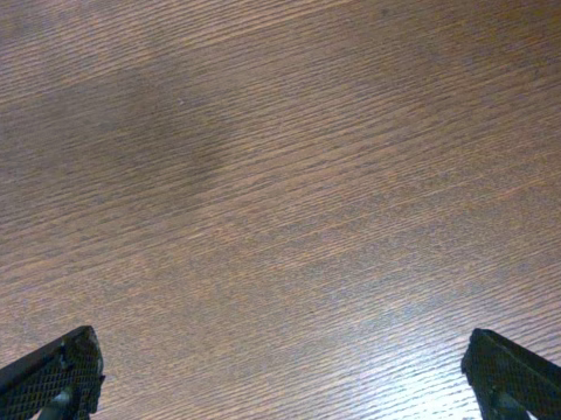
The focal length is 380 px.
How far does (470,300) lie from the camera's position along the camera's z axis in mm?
221

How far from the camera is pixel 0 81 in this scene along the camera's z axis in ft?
0.708

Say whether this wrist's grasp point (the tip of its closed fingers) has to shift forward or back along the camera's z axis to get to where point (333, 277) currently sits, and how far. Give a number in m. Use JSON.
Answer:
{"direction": "forward", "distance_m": 0.122}

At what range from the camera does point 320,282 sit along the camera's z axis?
0.711ft

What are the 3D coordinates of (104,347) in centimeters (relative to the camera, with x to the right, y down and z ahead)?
(-9.6, 7.5, 20.7)

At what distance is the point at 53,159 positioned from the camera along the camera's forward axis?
0.701 ft

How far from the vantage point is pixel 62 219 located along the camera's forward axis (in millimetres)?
211

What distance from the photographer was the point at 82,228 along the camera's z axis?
211 mm

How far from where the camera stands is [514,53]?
23.6 cm

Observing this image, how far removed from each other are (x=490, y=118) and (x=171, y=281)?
8.43 inches

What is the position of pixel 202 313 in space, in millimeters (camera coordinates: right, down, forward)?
(-43, 58, 211)

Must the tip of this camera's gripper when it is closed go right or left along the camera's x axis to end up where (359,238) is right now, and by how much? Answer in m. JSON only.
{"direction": "right", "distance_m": 0.046}

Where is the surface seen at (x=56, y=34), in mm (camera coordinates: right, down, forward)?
(-131, -103, 220)

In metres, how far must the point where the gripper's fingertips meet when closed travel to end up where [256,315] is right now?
0.121

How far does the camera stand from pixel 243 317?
213 mm

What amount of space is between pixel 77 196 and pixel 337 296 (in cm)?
15.7

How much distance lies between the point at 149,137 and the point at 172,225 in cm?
5.3

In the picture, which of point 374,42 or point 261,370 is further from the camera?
point 374,42

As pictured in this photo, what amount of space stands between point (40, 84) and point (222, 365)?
7.53 inches

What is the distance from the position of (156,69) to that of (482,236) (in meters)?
0.217

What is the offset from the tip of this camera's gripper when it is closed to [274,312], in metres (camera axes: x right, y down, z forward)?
(-0.004, 0.023, 0.119)

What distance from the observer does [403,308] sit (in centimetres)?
21.8

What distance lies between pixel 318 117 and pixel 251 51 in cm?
5.6
